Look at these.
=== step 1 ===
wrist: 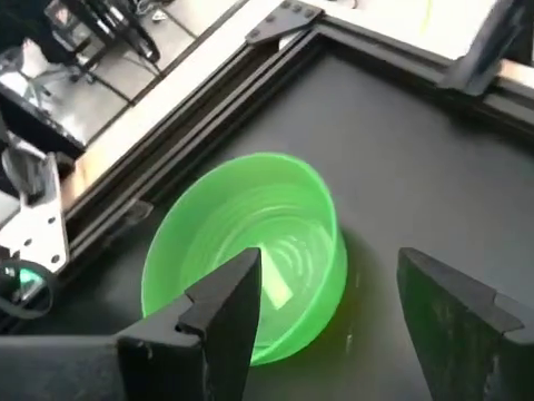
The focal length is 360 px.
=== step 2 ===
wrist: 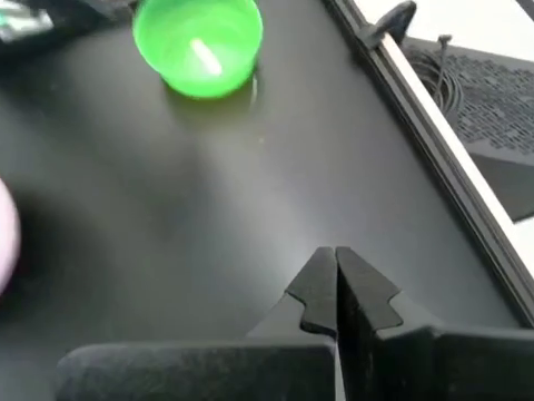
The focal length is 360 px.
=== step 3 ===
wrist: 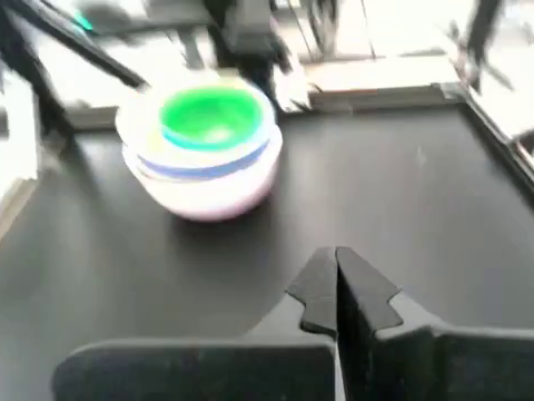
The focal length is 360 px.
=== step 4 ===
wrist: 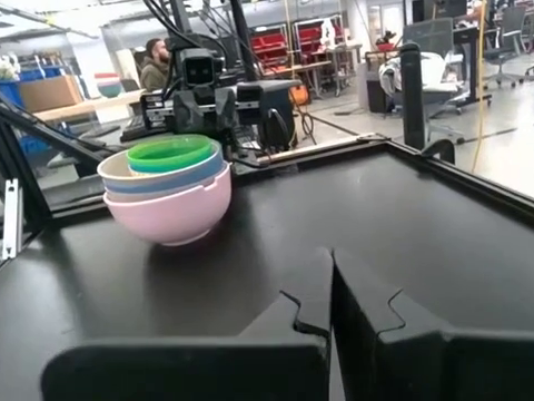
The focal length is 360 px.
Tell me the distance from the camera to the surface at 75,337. About 40.9 cm.
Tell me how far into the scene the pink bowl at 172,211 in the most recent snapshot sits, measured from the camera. 49.3 cm.
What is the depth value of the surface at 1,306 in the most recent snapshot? Somewhere near 50.1 cm.
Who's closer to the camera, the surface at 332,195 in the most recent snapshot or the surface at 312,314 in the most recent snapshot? The surface at 312,314 in the most recent snapshot is nearer.
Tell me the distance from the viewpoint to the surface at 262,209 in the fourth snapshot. Looks like 65.0 cm.
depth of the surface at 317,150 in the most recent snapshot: 84.7 cm from the camera.
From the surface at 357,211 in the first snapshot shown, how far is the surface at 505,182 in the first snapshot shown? Best guess: 7.9 cm.
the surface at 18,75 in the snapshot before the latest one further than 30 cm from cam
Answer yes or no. yes
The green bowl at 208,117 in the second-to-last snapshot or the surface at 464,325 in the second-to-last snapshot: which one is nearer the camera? The surface at 464,325 in the second-to-last snapshot is nearer.
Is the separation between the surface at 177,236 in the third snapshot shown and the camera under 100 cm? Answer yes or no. yes
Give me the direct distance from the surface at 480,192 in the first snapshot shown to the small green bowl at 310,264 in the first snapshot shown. Around 9.9 cm, point to point.
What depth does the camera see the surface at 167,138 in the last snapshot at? It's roughly 58.8 cm from the lens.
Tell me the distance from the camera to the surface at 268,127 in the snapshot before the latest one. 43.6 cm from the camera.
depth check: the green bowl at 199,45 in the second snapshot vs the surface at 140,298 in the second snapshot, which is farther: I think the green bowl at 199,45 in the second snapshot.
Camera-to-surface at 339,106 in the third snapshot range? Depth: 69.2 cm.
